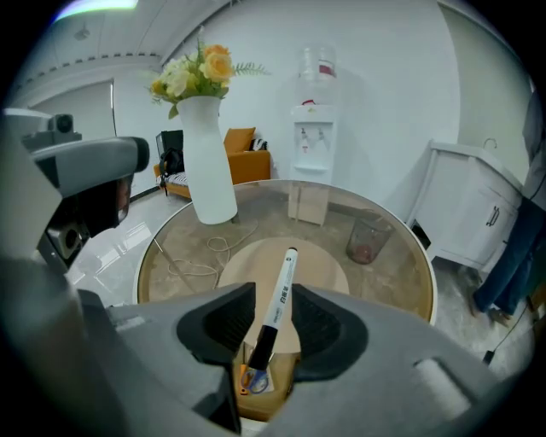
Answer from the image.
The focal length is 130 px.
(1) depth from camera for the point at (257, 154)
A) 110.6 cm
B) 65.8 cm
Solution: A) 110.6 cm
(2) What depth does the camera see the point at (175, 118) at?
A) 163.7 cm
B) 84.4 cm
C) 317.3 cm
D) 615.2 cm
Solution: A) 163.7 cm
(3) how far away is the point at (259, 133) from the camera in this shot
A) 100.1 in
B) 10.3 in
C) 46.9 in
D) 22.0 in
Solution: C) 46.9 in
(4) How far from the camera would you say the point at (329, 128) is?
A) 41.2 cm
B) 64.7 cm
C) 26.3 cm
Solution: B) 64.7 cm
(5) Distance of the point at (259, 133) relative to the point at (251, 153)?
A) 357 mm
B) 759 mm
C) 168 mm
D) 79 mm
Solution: A) 357 mm
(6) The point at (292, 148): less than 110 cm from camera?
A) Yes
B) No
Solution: A) Yes
